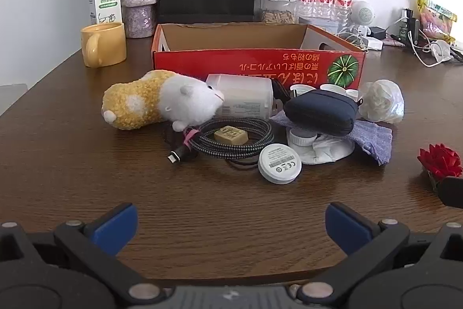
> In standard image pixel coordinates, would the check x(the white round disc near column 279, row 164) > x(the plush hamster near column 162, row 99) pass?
Yes.
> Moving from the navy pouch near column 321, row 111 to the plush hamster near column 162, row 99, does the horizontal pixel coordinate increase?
No.
